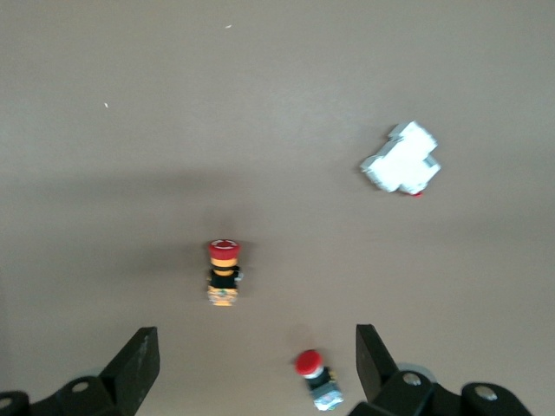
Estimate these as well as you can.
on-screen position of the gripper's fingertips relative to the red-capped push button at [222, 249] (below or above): below
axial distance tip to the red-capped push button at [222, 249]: 23.4 cm
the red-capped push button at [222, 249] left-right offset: 5.4 cm to the left
